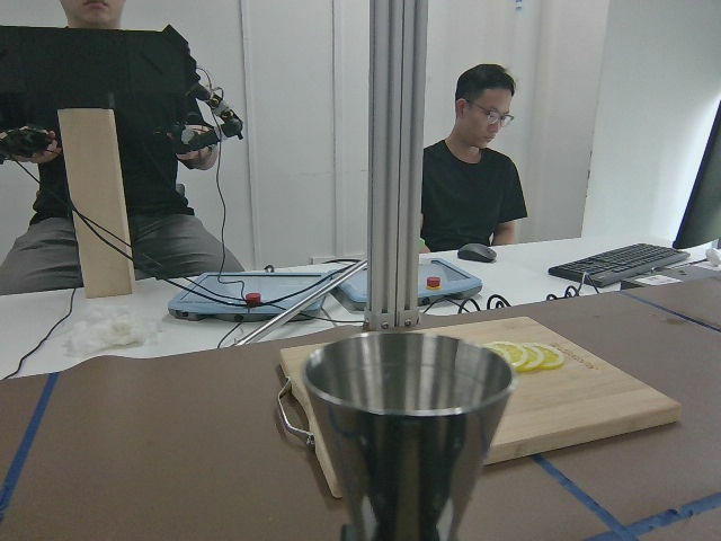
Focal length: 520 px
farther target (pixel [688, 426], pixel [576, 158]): pixel [576, 158]
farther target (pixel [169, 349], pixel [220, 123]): pixel [220, 123]
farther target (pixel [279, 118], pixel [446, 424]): pixel [279, 118]
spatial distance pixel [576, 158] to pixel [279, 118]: 1368 mm
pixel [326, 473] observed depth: 400 mm
